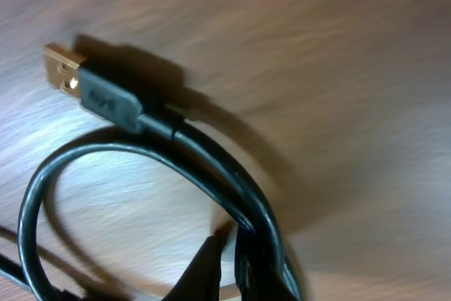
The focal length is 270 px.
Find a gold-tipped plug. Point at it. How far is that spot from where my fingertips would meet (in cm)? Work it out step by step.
Where the fingertips would meet: pixel (232, 249), depth ~ 9.5 cm
Gold-tipped plug: pixel (63, 61), depth ~ 7.2 cm
Forward = object depth - fingertip depth = 7.2 - 9.5 = -2.3 cm
Right of the fingertips ~ -4.5 cm
Down from the fingertips ~ -5.8 cm
Distance = sqrt(forward**2 + right**2 + down**2) = sqrt((-2.3)**2 + (-4.5)**2 + (-5.8)**2) = 7.7 cm
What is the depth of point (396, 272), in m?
0.09
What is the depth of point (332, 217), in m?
0.09
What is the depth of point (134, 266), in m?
0.10
